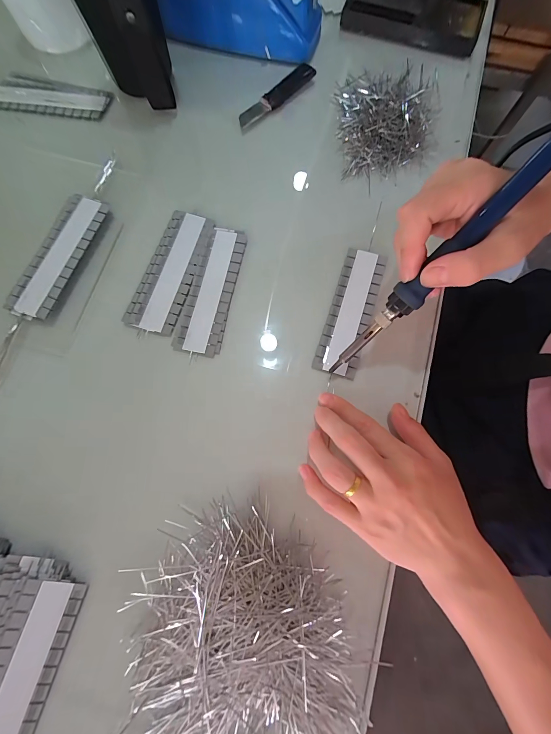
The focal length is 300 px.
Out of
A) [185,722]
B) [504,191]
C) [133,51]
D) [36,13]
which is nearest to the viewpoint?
[504,191]

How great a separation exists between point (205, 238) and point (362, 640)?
357mm

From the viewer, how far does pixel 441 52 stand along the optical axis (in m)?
0.36

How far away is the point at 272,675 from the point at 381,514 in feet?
0.43

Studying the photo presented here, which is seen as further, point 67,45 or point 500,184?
point 67,45

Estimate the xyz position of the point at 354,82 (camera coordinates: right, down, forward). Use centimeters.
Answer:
(9.0, -32.5, 34.8)

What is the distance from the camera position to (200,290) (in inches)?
11.23

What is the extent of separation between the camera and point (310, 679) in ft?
0.69

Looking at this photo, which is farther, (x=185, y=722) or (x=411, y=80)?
(x=411, y=80)

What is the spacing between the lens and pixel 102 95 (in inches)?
13.48

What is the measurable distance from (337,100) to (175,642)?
1.723 feet

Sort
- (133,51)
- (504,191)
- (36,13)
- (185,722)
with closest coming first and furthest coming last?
1. (504,191)
2. (185,722)
3. (133,51)
4. (36,13)

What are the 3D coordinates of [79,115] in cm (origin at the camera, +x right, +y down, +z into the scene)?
(-21.7, -27.8, 33.7)

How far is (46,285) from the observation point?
0.904ft

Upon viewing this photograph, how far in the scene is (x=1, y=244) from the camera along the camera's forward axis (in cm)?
54.6

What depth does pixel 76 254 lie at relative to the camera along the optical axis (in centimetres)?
28.4

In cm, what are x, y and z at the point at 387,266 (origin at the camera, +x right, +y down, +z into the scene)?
(10.7, -9.6, 29.1)

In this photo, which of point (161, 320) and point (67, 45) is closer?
point (161, 320)

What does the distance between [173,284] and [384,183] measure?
24.1 centimetres

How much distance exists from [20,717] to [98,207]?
402 mm

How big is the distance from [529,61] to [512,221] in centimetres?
113.1

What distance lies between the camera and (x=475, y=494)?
32.0 cm

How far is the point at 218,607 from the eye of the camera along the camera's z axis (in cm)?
21.5
